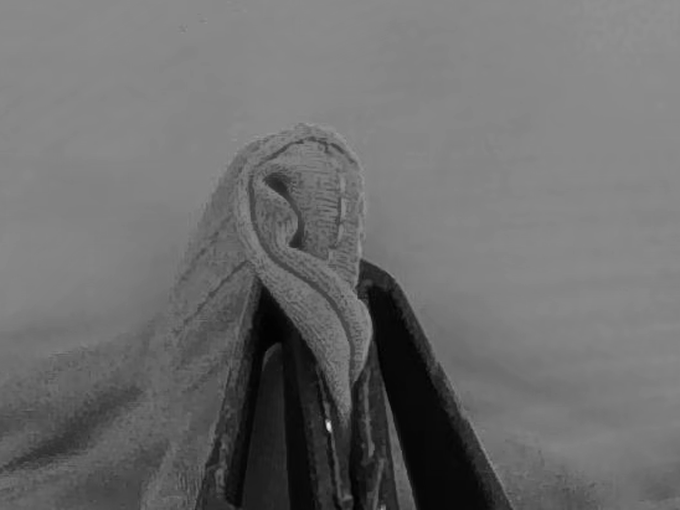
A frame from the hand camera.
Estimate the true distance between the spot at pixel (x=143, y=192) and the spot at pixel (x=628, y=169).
4.5 inches
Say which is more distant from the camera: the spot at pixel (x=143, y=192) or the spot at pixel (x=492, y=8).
the spot at pixel (x=492, y=8)
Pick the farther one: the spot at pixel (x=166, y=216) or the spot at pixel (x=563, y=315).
the spot at pixel (x=563, y=315)
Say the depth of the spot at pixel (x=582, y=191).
7.6 inches
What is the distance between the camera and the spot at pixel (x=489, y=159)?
7.3 inches
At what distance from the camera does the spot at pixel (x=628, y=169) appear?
7.8 inches
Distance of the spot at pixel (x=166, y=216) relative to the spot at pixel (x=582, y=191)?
3.8 inches
